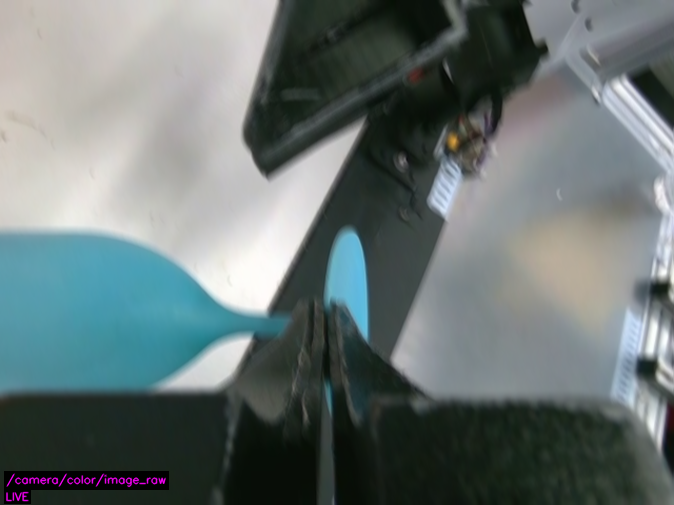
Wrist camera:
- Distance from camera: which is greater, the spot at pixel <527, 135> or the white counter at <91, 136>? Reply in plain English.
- Probably the spot at pixel <527, 135>.
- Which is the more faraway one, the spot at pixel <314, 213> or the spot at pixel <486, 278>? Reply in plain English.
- I'd go with the spot at pixel <486, 278>.
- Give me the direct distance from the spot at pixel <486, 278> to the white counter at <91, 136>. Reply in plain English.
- I'd say 419 mm.
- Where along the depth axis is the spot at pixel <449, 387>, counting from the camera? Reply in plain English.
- That's 474 mm.
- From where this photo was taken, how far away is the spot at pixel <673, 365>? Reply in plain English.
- Roughly 689 mm.
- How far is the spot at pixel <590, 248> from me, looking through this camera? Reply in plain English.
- I'd estimate 630 mm.
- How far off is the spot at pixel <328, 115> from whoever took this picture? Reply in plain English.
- Looks like 166 mm.
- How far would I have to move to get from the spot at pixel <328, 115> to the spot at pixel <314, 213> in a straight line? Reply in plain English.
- Estimated: 265 mm.
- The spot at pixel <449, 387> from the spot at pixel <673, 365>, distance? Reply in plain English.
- Looks like 451 mm.
